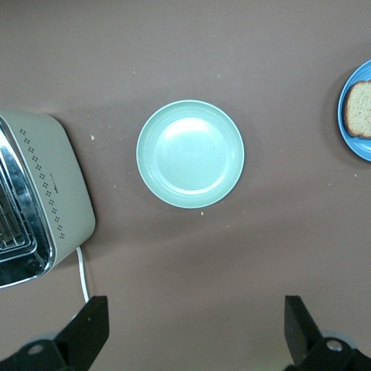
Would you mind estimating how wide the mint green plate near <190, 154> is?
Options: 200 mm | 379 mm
200 mm
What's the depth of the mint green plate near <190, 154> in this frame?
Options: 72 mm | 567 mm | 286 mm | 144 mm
567 mm
